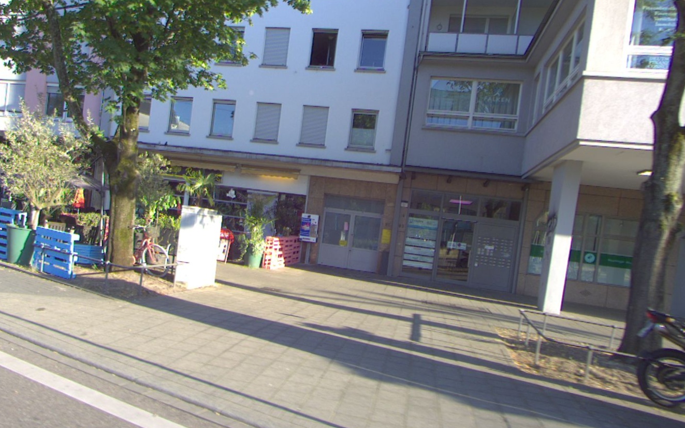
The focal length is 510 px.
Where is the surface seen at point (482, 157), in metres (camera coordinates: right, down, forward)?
(4.96, -1.96, 19.25)

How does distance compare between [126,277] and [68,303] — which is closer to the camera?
[68,303]

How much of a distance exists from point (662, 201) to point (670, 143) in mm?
851

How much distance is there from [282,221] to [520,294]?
900 centimetres

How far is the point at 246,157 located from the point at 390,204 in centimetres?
576

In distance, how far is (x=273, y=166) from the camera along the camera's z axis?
20.3 metres

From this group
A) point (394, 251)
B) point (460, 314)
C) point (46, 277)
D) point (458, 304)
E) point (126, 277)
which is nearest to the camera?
point (46, 277)

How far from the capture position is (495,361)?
23.9ft

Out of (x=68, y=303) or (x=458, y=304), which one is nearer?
(x=68, y=303)

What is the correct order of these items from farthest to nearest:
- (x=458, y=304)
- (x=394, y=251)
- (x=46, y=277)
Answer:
(x=394, y=251)
(x=458, y=304)
(x=46, y=277)

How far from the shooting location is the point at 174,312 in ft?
24.5

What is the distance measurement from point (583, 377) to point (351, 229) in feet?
44.0

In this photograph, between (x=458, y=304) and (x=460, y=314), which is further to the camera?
(x=458, y=304)

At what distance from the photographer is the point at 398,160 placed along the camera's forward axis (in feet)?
64.3

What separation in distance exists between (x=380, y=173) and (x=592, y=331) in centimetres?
912

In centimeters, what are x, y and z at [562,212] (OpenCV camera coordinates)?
(580, -1, 1445)

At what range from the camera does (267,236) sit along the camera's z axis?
67.7ft

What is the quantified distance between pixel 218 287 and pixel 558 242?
920 centimetres

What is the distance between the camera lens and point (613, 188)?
1853 cm

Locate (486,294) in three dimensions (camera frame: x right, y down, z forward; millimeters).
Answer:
(4729, 2584, 17612)

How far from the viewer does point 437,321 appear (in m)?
10.5

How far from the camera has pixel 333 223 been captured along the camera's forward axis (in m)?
20.4

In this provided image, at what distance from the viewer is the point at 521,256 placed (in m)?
18.8
